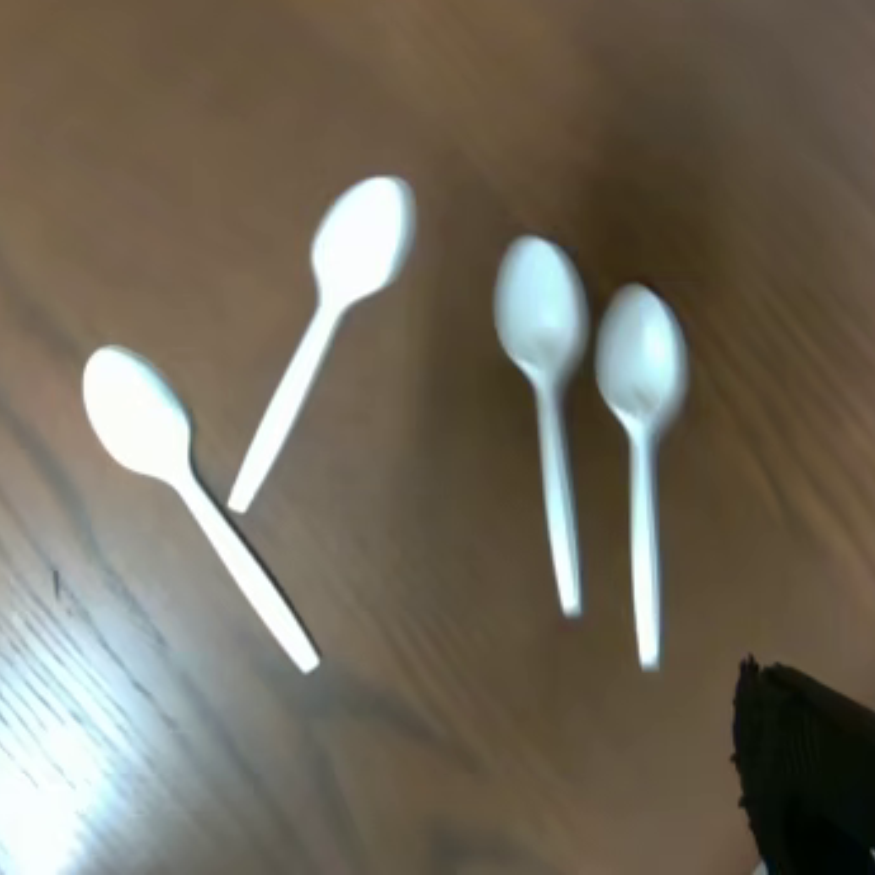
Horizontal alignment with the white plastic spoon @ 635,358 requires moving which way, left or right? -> Right.
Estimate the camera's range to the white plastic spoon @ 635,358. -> 38.0 cm.
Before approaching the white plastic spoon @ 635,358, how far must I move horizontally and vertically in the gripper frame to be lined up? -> Right 13.6 cm; down 7.0 cm.
